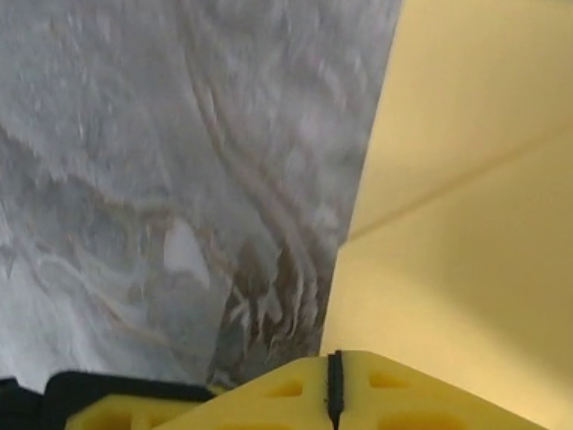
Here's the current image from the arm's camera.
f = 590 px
Input: How far is the surface at (441, 167) away from the surface at (465, 41)?
Output: 2.4 centimetres.
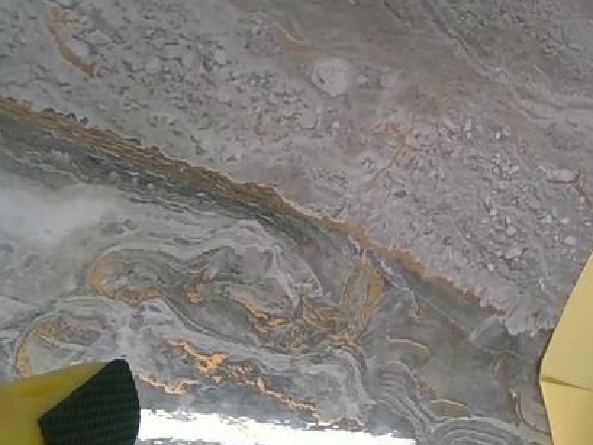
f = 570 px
Input: How far is the surface at (196, 167) away from the surface at (132, 215)?
Output: 2.0 centimetres.
